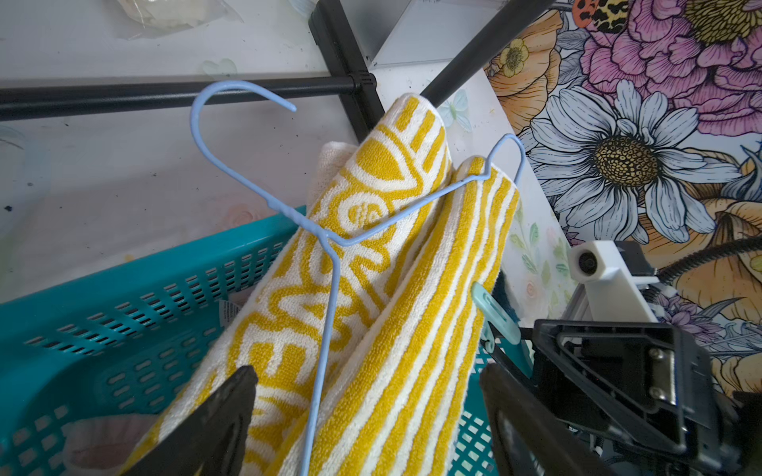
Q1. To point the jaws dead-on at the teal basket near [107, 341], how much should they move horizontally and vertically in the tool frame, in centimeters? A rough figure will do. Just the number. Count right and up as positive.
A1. [-17, -5]

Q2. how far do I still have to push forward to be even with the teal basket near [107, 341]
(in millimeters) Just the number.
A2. 58

